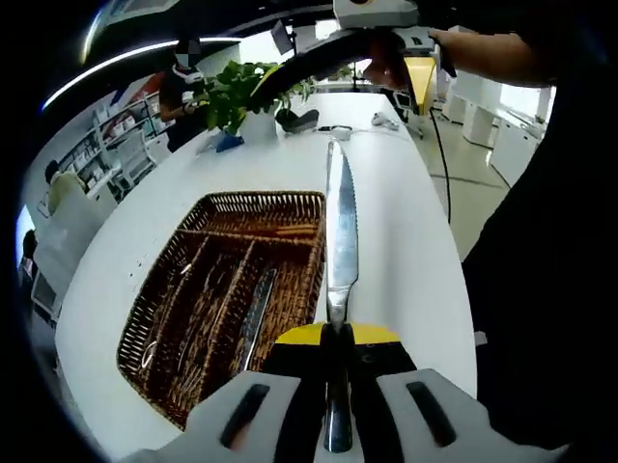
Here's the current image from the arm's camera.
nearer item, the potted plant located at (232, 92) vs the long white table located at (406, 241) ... the long white table
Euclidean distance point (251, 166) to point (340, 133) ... 28 cm
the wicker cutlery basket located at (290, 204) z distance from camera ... 32 cm
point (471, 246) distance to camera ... 111 cm
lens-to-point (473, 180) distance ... 163 cm
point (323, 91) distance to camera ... 257 cm
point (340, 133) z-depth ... 56 cm
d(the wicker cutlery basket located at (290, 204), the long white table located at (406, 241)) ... 19 cm
